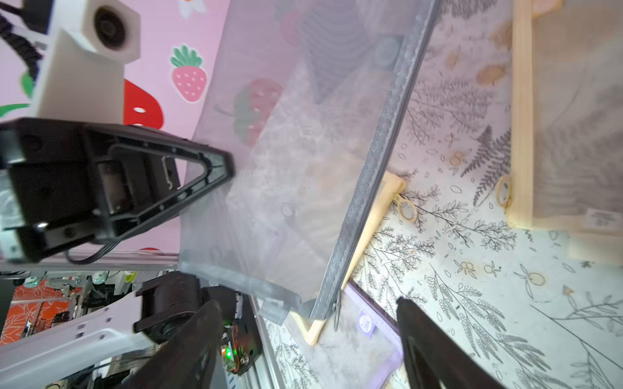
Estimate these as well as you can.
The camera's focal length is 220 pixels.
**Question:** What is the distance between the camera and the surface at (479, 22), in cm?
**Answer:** around 22.9 cm

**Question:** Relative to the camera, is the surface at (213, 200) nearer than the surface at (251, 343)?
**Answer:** yes

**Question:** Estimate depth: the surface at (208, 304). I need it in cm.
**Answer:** around 9.0 cm

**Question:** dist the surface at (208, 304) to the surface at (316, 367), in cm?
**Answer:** around 25.0 cm

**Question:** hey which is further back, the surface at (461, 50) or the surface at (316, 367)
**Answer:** the surface at (316, 367)

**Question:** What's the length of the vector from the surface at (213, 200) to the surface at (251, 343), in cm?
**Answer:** around 30.3 cm

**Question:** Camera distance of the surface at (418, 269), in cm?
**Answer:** around 21.8 cm

